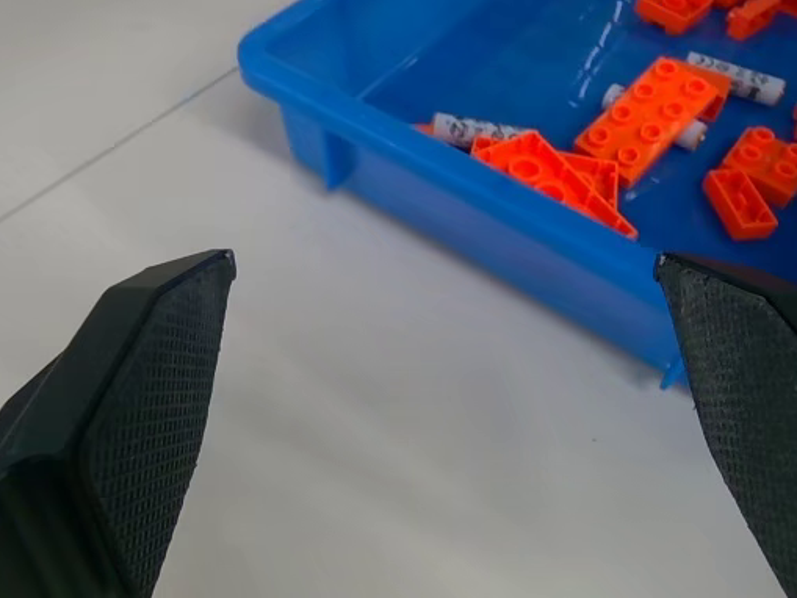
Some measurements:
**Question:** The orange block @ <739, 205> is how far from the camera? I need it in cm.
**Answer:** 22.9 cm

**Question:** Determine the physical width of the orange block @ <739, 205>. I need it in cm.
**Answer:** 1.7 cm

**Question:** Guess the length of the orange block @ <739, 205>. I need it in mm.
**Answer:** 31 mm

